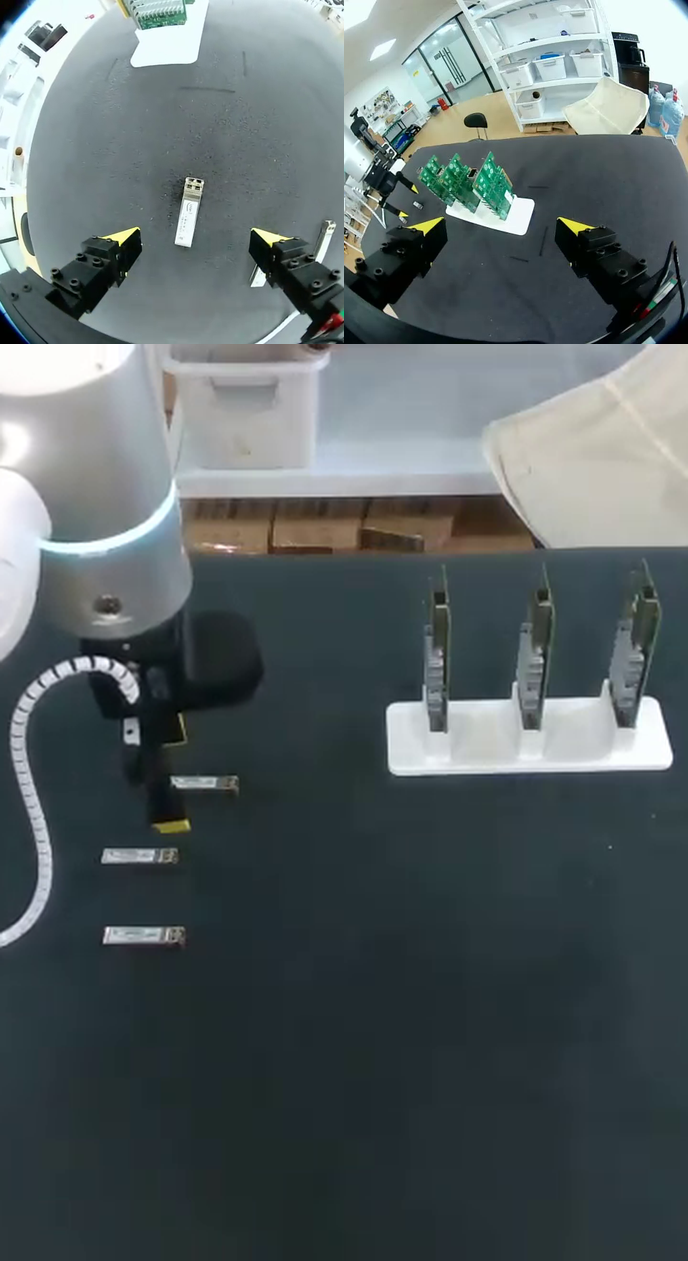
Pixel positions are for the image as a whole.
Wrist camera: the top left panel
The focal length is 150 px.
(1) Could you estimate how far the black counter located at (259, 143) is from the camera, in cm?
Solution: I'd say 11.4cm.
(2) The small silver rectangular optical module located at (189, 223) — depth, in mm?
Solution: Roughly 115mm.
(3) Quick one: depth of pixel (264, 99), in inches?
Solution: It's roughly 4.5in from the lens.
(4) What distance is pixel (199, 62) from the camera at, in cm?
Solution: Looks like 13.1cm.
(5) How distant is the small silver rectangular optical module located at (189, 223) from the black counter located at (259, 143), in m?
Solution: approx 0.091m
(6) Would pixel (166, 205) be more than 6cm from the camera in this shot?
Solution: Yes.
